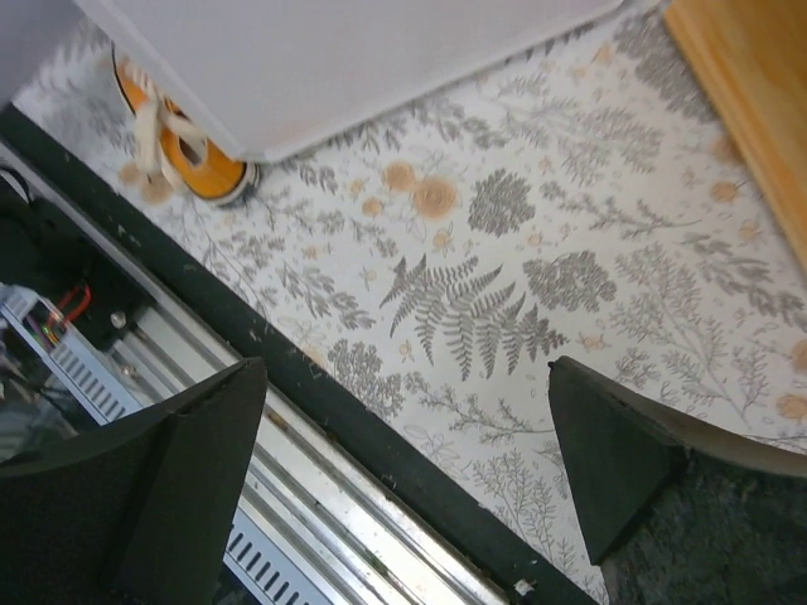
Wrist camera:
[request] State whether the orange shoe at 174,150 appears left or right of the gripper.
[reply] Left
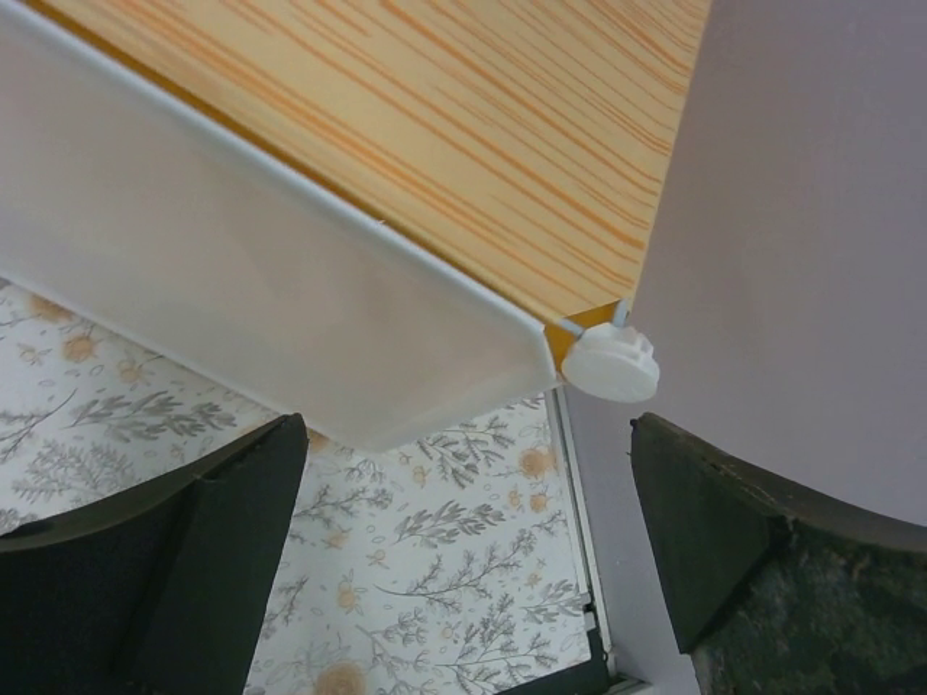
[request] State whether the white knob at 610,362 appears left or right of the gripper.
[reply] Right
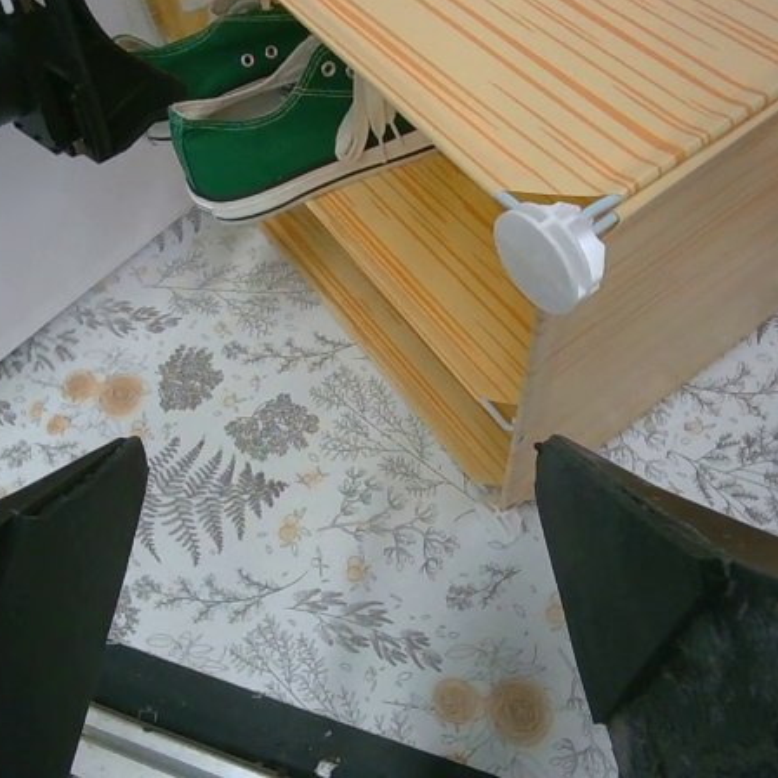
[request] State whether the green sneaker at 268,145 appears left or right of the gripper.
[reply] Left
